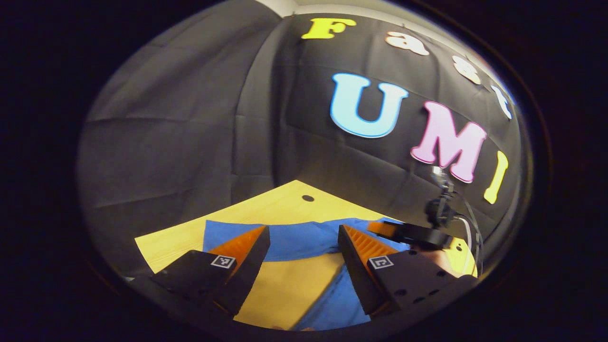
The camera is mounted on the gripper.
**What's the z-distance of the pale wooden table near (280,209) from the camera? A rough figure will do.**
roughly 0.45 m

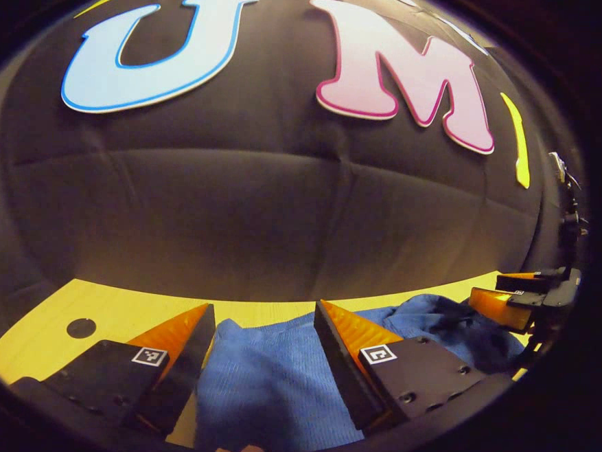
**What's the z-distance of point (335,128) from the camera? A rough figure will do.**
roughly 0.24 m

